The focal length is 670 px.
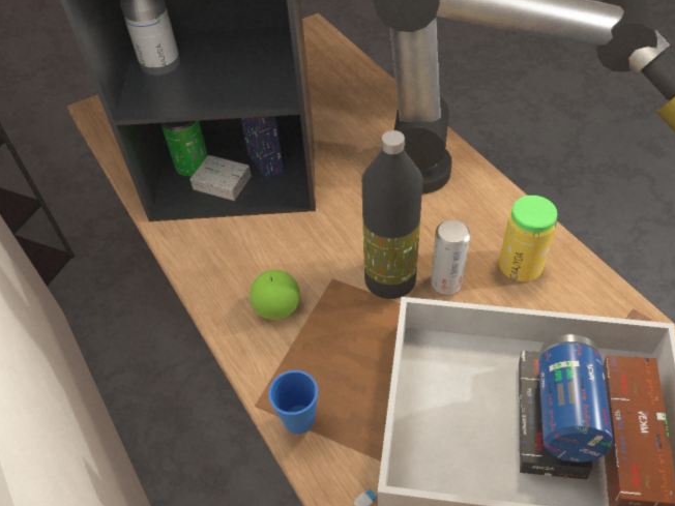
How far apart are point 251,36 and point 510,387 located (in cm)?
74.4

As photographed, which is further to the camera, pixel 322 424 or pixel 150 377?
pixel 150 377

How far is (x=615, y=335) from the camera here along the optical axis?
0.997 meters

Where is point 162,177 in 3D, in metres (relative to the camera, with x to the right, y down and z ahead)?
(-0.338, -0.146, 1.311)

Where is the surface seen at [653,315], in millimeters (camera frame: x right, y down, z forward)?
(510, 100, 1066)

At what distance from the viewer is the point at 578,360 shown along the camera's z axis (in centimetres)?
87.4

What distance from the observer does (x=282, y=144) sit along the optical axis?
1355 millimetres

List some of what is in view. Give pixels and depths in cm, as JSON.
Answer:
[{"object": "box", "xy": [638, 440], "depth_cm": 85.2}, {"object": "bottle", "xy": [391, 219], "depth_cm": 95.9}, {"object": "jar", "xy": [527, 238], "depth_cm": 103.1}, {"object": "can", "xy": [449, 257], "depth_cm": 103.1}]

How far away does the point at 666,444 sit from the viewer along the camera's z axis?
844 millimetres

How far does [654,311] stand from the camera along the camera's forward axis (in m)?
1.069

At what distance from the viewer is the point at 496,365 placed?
101.9 centimetres

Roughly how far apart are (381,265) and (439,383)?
200mm

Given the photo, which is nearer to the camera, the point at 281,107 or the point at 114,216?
the point at 281,107

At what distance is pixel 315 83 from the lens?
149.0 centimetres

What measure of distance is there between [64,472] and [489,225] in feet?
2.561

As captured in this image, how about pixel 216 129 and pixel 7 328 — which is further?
pixel 216 129

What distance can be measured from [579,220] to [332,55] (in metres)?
0.932

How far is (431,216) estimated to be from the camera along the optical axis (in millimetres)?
1223
